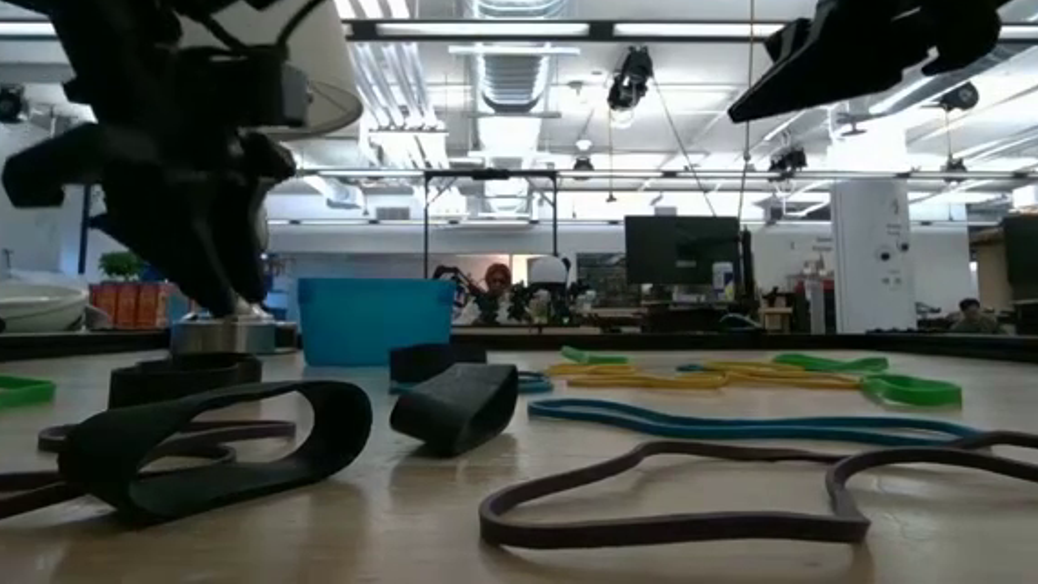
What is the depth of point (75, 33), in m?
0.307
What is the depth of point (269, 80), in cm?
30.8
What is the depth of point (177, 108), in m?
0.306
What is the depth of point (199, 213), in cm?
31.2
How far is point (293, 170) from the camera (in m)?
0.418
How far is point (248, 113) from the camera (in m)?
0.309
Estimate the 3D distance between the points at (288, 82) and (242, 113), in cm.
3.0
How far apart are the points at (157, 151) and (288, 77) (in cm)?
8.2
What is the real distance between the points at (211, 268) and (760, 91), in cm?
33.4
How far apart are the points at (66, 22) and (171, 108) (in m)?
0.071
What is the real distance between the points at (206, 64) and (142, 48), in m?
0.035
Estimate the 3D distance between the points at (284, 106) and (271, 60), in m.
0.023
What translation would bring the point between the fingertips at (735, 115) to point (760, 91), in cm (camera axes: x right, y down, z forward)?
0.9, -1.1, -1.6
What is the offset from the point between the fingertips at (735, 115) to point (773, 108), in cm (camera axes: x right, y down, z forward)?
1.7, -0.1, -1.6
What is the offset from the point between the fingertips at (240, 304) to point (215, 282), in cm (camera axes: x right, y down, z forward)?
-0.2, -1.4, -2.6
